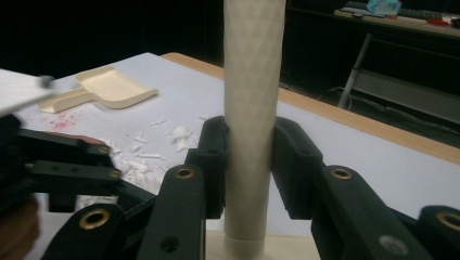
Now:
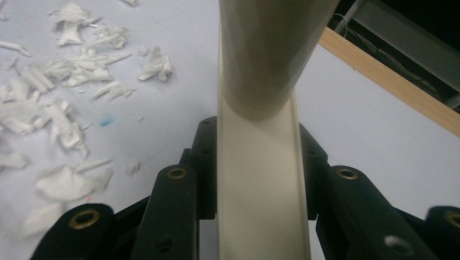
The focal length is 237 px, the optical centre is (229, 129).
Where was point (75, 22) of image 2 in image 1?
[182, 136]
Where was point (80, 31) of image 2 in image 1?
[186, 141]
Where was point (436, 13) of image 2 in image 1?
[423, 71]
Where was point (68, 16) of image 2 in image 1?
[179, 134]
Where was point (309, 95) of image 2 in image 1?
[336, 155]
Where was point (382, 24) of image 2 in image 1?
[380, 87]
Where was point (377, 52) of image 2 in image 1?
[385, 110]
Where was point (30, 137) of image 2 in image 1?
hidden
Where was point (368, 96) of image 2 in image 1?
[378, 148]
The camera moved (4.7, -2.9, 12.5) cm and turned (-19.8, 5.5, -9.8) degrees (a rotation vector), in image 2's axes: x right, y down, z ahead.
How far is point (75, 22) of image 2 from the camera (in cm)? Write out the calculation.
Same point in image 1: (182, 136)
Lens distortion: small
With the camera's turn undone = (182, 136) rotated by (19.8, -5.5, 9.8) degrees = (161, 40)
Disparity in x = 161 - 75 = 86 px
Pixels from centre = 161 - 229 = -68 px
Depth = (focal length * move right - pixels from centre * move ahead) / disparity = (237 * 4.7 - (-68) * 12.5) / 86 = (1113.9 - (-850)) / 86 = 1963.9 / 86 = 22.8 cm
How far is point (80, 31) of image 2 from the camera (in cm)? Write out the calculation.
Same point in image 1: (186, 141)
Lens distortion: small
With the camera's turn undone = (186, 141) rotated by (19.8, -5.5, 9.8) degrees = (165, 46)
Disparity in x = 165 - 80 = 85 px
Pixels from centre = 165 - 229 = -64 px
Depth = (focal length * move right - pixels from centre * move ahead) / disparity = (237 * 4.7 - (-64) * 12.5) / 85 = (1113.9 - (-800)) / 85 = 1913.9 / 85 = 22.5 cm
